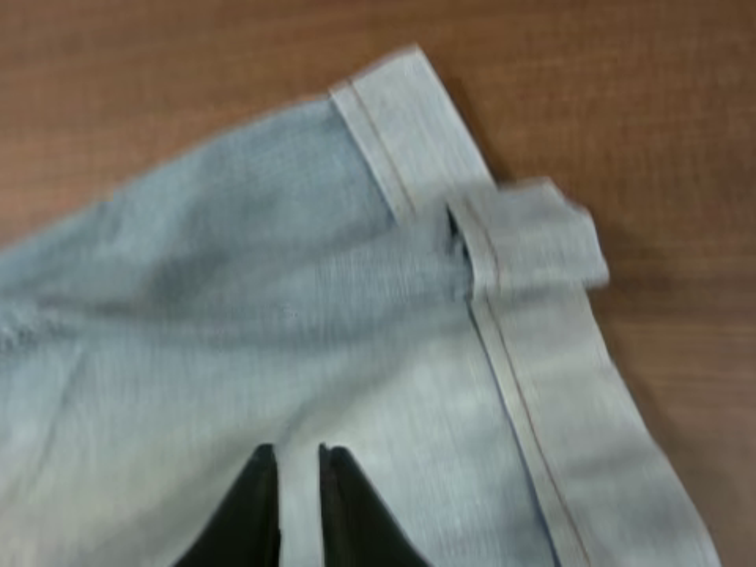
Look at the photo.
claw alignment to the cuff @ (424, 117): Right: 4.1cm and up: 4.8cm.
forward TCP travel left to the cuff @ (424, 117): 12.5cm.
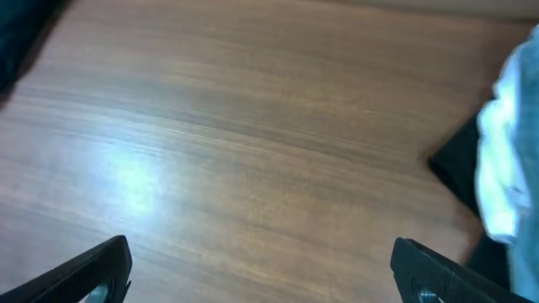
forward TCP travel left to the white cloth @ (505, 151): 18.0cm.
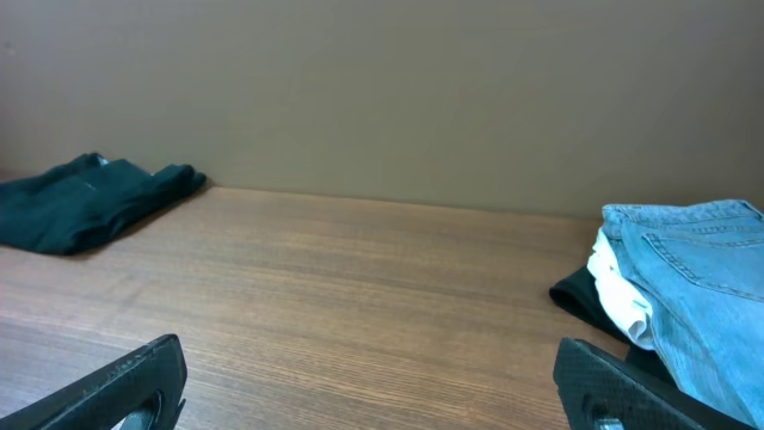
forward TCP travel left to the shorts @ (704, 287): 23.2cm.
